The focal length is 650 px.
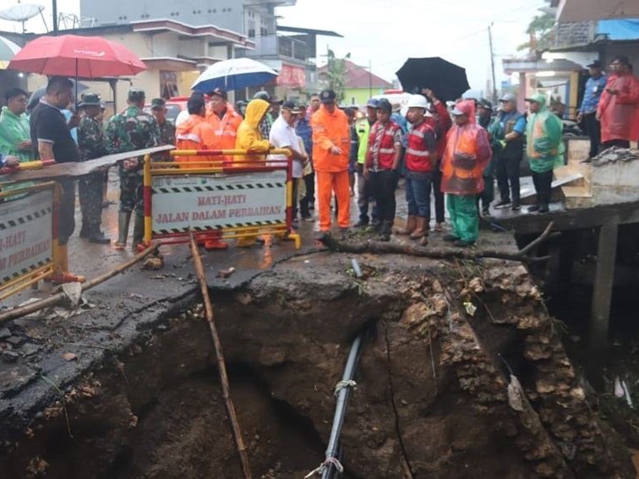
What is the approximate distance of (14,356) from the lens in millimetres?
4504

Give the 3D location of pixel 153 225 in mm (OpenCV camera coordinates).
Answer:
(-1711, -139, 6684)

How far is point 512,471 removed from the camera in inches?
264

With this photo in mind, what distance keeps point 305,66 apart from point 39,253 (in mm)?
38311

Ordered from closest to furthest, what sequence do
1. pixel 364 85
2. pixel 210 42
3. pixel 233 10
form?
pixel 210 42
pixel 233 10
pixel 364 85

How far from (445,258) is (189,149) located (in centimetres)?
340

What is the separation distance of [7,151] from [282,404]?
4.11m

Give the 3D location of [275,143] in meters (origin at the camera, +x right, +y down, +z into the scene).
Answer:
(-0.57, -1.23, 8.29)

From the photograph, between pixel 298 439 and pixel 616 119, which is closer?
pixel 298 439

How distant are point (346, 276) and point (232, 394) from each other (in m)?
1.62

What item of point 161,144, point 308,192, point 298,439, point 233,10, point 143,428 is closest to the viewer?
point 143,428

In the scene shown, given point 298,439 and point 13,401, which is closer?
point 13,401

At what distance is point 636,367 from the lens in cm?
985

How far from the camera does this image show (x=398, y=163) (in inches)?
310

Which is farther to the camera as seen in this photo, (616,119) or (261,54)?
(261,54)

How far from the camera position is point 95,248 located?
7.81 meters

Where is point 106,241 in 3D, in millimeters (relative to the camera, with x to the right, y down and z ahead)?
(-2643, 21, 8072)

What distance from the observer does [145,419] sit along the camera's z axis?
5392 mm

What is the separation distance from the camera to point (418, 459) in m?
6.39

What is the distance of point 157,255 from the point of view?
6.91 metres

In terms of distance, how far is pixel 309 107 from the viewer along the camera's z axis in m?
12.6

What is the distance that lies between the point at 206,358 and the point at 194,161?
2505mm

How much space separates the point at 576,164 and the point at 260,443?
25.9ft
